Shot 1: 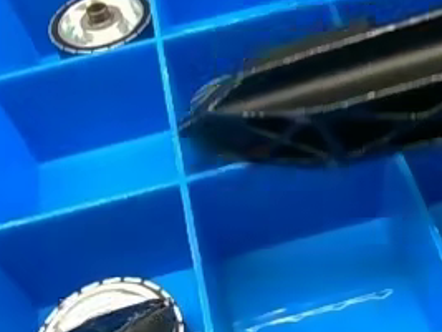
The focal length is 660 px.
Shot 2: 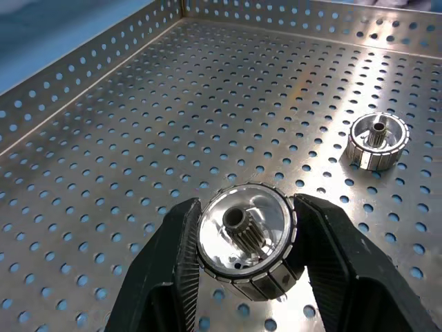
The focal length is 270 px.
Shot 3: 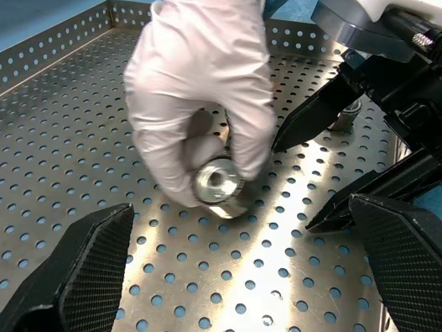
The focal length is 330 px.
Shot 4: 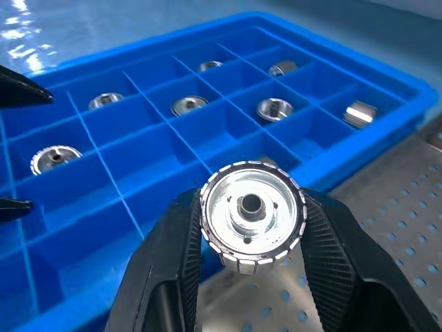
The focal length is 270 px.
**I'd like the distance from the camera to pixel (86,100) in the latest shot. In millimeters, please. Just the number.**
273

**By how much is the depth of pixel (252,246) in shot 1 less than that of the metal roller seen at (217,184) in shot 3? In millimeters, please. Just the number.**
44

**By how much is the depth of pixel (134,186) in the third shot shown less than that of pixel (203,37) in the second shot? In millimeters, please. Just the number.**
108

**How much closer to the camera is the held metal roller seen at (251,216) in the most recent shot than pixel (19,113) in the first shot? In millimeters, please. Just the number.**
121

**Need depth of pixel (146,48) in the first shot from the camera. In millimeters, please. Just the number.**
204

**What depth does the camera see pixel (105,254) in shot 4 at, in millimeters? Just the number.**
185

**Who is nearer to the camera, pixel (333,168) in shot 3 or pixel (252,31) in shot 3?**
pixel (252,31) in shot 3

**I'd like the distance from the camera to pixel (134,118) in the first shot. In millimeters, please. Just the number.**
219

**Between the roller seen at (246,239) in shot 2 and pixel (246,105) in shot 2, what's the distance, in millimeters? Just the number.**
203

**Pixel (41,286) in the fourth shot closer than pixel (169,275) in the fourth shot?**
nope

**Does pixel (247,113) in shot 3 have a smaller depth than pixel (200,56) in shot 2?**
yep

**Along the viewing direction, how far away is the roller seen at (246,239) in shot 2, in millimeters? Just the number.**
87

